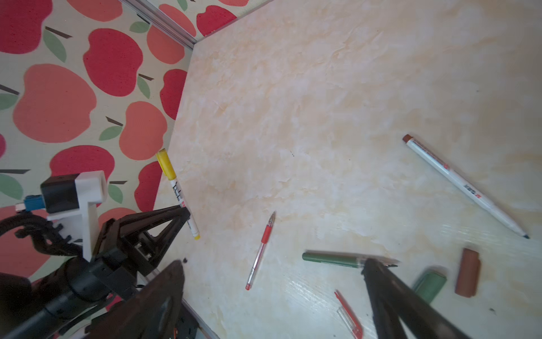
Question: Suppose the wrist-camera picture is spun 180 degrees. Of the yellow cap at [162, 157] or the brown cap at [469, 269], which ends up closer to the image's bottom?
a. the yellow cap
b. the brown cap
Answer: a

Question: From the camera's view, would pushing the yellow cap at [162, 157] on its right side make it slide toward the green pen at [347, 260]?
a. yes
b. no
Answer: b

Question: A scan reads the image's pixels row by row starting from the bottom. Which does it reach first, the yellow cap at [162, 157] or the brown cap at [469, 269]?
a. the brown cap
b. the yellow cap
Answer: a

Question: If a cursor that belongs on the yellow cap at [162, 157] sat on the green pen at [347, 260] instead, which way would it be off, right or left?
a. right
b. left
Answer: a

Question: Which answer, right or left, is the true side of the gripper where the brown cap at [469, 269] sits in the camera view?
a. left
b. right
Answer: b

